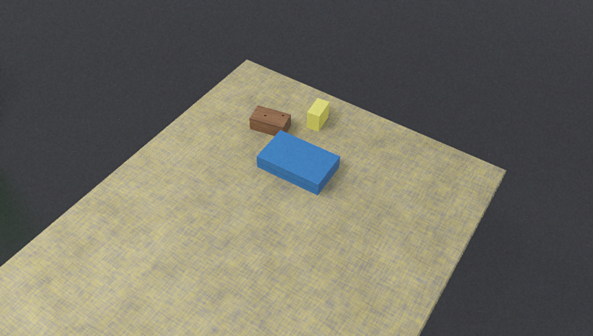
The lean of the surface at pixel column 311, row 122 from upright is 0 degrees.
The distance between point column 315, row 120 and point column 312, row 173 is 148 mm.
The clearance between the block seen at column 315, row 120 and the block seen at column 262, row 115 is 33 mm.
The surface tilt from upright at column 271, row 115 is 90 degrees.
